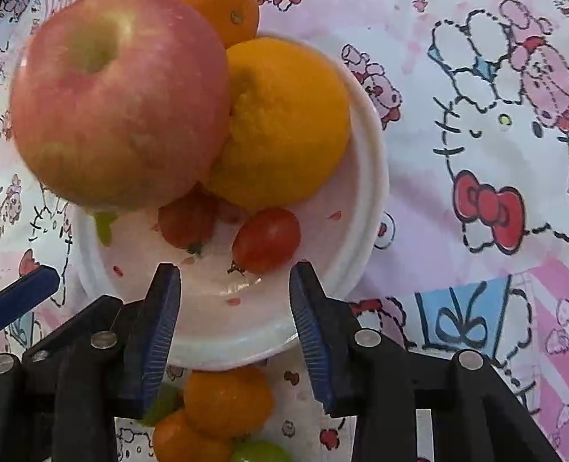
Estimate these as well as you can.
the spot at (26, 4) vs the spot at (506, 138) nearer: the spot at (506, 138)
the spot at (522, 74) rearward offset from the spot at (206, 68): 5.4 cm
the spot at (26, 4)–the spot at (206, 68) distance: 45.7 cm
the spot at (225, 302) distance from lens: 19.3 cm
